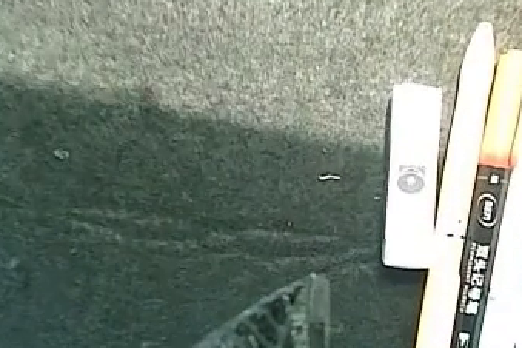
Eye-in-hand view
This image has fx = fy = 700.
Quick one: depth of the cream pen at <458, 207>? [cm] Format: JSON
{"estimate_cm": 24.2}
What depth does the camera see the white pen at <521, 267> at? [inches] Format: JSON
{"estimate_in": 9.4}
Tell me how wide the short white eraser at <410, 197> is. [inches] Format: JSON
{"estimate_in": 0.7}
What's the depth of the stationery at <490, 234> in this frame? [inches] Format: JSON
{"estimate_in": 9.5}
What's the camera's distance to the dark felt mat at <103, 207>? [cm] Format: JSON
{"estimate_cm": 24.5}
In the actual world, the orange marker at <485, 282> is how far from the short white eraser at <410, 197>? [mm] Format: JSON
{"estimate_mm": 39}
